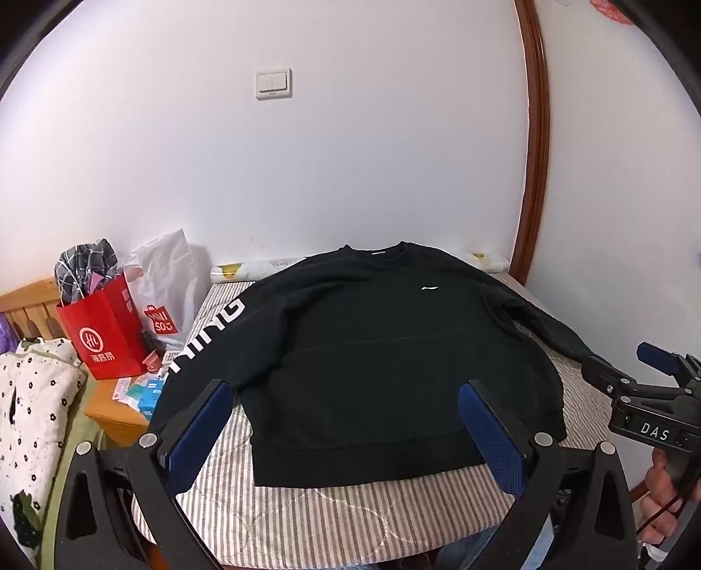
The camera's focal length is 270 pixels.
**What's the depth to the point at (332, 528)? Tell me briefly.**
The scene depth at the point at (332, 528) is 8.3 inches.

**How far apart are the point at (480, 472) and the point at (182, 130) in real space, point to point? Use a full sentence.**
The real-world distance between the point at (480, 472) and the point at (182, 130) is approximately 35.6 inches.

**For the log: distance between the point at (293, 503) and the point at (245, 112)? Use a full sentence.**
Measured in 3D, the distance from the point at (293, 503) to the point at (245, 112) is 30.0 inches.

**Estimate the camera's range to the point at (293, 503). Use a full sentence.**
The camera is separated from the point at (293, 503) by 9.2 inches.

